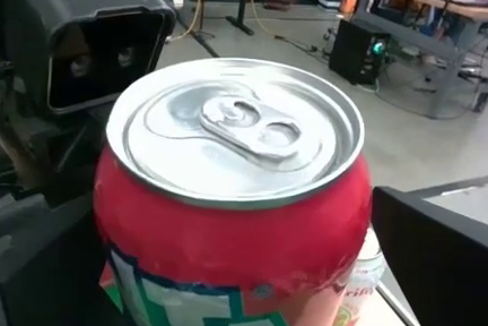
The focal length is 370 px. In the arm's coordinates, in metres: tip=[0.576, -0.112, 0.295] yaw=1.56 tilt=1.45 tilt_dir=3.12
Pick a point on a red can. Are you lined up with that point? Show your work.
Red can: at (233, 192)
Going straight down, the gripper lands at: (253, 206)
Error right in the image ~ -0.011 m
Error up in the image ~ -0.035 m, ignoring height (the point only appears above the landing spot because of the viewpoint)
Image right, in the arm's axes = (cos(yaw), sin(yaw)) = (cos(1.56), sin(1.56)) = (0.011, 1.000)
Image up, in the arm's axes = (-sin(yaw), cos(yaw)) = (-1.000, 0.011)
Move = error right * image right + error up * image up = -0.011 * (0.011, 1.000) + (-0.035) * (-1.000, 0.011) = (0.035, -0.011) m
Target = tip + move = (0.576, -0.112) + (0.035, -0.011) = (0.611, -0.123) m
Length of the move = sqrt(0.035**2 + (-0.011)**2) = 0.037 m
Lined up (within 0.02 m)? 0.037 >= 0.02, so no
